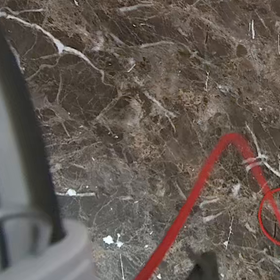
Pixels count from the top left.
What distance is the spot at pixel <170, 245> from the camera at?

41.5 cm

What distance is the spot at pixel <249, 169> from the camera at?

41.5 cm

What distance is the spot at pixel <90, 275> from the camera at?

8.0 cm

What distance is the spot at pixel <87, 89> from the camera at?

44.6 cm

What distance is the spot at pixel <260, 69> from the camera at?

42.3 cm

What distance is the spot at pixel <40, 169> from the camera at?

7.6 cm

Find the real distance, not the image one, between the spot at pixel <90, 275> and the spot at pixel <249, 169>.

36.4 cm

